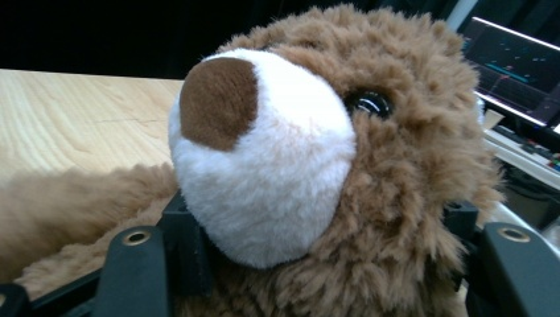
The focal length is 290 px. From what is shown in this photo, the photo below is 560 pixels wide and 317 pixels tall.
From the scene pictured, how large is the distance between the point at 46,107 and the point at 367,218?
1.547 feet

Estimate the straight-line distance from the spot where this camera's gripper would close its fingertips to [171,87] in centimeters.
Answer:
54.4

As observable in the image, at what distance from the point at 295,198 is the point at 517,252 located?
4.9cm

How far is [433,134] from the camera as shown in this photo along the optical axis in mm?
73

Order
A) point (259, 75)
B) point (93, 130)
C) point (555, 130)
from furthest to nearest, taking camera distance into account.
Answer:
1. point (555, 130)
2. point (93, 130)
3. point (259, 75)

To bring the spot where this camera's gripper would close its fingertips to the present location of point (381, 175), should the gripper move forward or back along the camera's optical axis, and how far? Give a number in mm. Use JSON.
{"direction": "back", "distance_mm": 41}

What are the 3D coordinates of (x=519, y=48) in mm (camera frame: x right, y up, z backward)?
(1124, 515, -1335)

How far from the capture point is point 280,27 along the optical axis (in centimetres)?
8.8

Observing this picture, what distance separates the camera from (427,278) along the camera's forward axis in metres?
0.070

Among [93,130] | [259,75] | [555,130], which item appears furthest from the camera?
[555,130]

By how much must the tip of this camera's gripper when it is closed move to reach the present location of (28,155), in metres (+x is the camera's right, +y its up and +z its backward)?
(-0.286, 0.010, -0.202)

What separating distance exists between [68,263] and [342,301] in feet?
0.273

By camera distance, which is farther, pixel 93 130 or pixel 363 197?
pixel 93 130

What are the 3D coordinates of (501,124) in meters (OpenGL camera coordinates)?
(1.067, 0.161, -1.370)

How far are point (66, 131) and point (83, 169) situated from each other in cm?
7.8

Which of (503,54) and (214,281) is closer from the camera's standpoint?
(214,281)

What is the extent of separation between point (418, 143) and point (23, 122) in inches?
17.66

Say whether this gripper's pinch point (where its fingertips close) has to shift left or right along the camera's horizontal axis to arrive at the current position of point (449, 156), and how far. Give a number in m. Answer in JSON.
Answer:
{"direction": "right", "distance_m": 0.034}

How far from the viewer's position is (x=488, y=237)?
67 millimetres

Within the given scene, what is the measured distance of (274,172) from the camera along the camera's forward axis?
2.56 inches

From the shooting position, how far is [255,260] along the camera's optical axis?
74 mm

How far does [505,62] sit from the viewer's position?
1367mm

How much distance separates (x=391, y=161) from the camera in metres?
0.071

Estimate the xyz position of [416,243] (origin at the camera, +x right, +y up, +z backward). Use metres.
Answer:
(0.032, -0.020, -0.067)

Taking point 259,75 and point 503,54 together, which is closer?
point 259,75

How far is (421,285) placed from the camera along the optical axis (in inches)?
2.72
